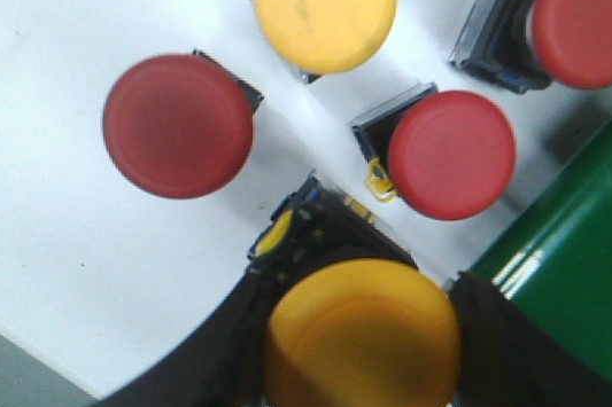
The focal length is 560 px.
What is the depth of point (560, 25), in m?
0.159
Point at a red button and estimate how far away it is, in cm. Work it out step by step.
Location: (176, 111)
Endpoints: (177, 55), (177, 197)
Apparent size = 197 - 55 = 142 px
Real size ≈ 3.8 cm
Depth = focal length · real size / apparent size = 560 · 3.8 / 142 = 15.0 cm
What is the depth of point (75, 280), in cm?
22.4
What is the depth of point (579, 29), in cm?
15.9
